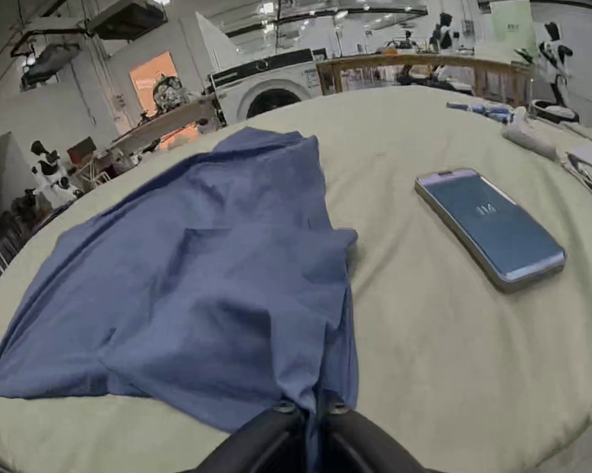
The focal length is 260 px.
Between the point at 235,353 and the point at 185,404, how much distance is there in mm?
47

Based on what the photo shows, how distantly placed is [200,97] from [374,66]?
1064 millimetres

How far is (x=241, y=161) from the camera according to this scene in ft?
1.362

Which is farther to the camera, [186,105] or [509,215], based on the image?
[186,105]

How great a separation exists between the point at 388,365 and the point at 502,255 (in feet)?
0.358

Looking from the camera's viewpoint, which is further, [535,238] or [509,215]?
[509,215]

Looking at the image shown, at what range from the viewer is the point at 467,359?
0.338 ft

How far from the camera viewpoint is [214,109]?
5.025 ft

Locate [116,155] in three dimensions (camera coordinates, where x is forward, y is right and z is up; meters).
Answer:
(1.547, -1.291, 0.638)

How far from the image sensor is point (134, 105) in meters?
5.038

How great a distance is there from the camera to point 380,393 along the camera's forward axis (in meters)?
0.105

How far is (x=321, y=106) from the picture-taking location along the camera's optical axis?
0.777 metres

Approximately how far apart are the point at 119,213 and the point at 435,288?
0.514 meters

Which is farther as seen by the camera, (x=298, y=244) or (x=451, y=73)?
(x=451, y=73)

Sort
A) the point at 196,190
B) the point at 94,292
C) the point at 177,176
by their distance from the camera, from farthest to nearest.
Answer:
the point at 177,176 > the point at 196,190 > the point at 94,292

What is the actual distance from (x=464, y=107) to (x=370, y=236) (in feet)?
1.871

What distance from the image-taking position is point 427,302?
0.138 m

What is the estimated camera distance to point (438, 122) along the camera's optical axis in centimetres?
41.2

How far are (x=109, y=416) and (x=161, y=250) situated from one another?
0.579 ft

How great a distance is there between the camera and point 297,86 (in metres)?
1.358

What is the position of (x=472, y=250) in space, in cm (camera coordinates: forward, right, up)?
(15.4, 12.5, -0.6)

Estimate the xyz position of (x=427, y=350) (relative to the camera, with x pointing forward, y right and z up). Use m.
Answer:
(0.115, 0.070, -0.059)

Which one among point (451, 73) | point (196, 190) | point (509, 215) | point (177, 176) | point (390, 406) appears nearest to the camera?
point (390, 406)
